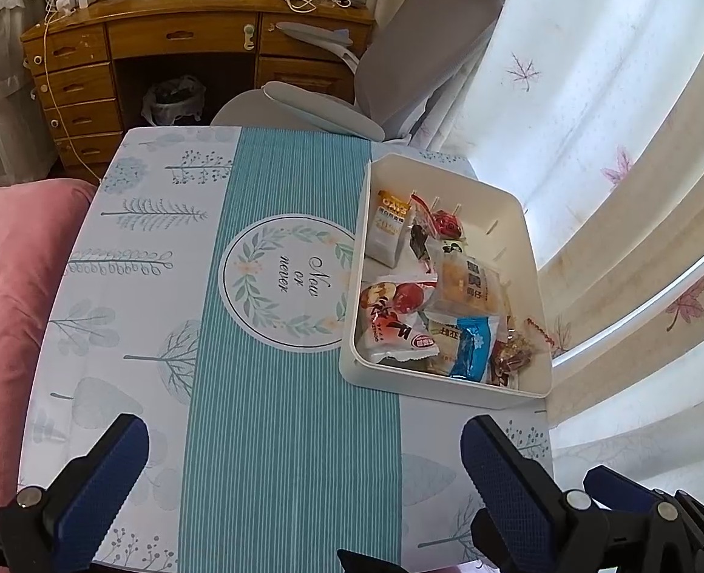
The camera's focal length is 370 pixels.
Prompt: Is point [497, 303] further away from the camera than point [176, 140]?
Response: No.

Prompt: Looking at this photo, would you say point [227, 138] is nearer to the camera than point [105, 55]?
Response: Yes.

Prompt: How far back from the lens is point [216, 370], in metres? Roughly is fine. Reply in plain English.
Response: From where the picture was taken, point [216, 370] is about 0.38 m away.

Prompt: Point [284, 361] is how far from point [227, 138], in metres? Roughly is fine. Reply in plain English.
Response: distance from point [227, 138] to point [284, 361] is roughly 0.41 m

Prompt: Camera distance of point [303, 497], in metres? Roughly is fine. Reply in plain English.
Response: The z-distance from the camera to point [303, 497] is 0.34 m.

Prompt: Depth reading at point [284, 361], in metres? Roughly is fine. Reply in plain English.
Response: The camera depth at point [284, 361] is 0.41 m.

